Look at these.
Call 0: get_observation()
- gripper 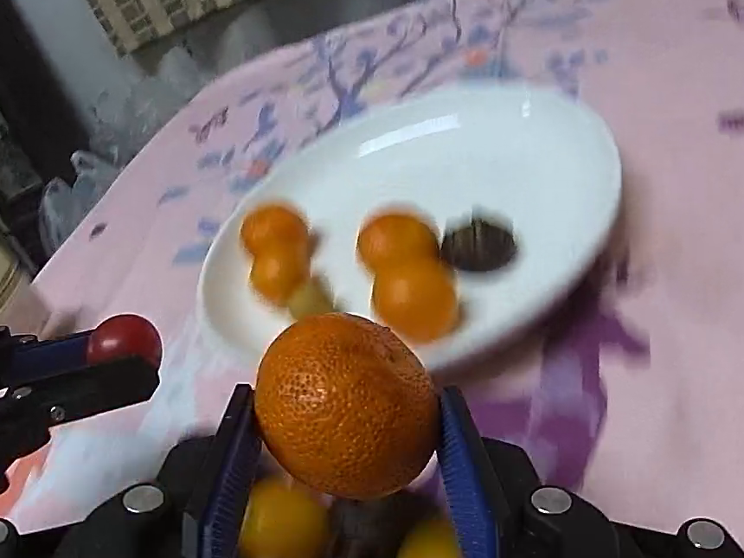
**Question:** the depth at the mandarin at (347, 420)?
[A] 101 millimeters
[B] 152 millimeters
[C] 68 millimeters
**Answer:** [A]

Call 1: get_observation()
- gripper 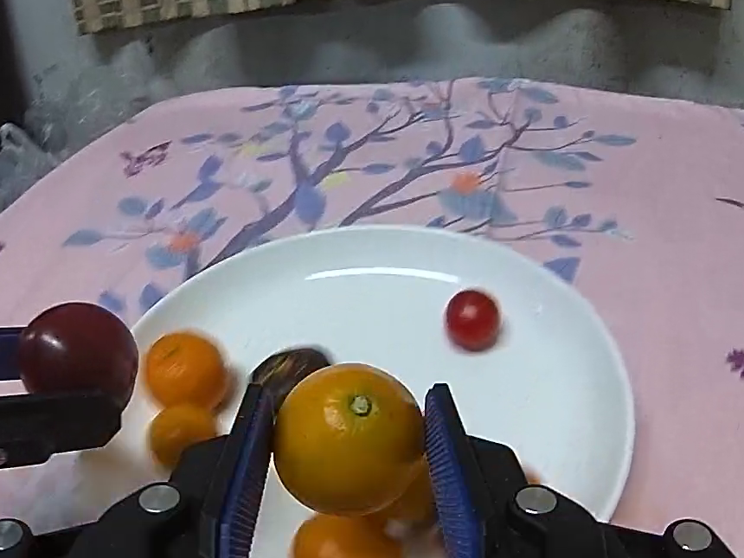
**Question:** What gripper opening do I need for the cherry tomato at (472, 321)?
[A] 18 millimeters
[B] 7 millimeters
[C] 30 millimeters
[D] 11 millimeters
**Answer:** [C]

